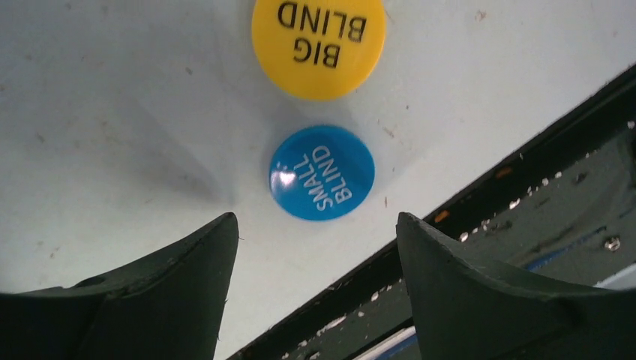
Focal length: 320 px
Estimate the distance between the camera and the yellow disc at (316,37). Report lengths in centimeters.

Somewhere near 11.9 centimeters.

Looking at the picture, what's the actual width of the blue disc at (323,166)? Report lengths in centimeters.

Around 4.9 centimeters, I'd say.

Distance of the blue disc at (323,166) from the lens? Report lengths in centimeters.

Close to 14.8 centimeters.

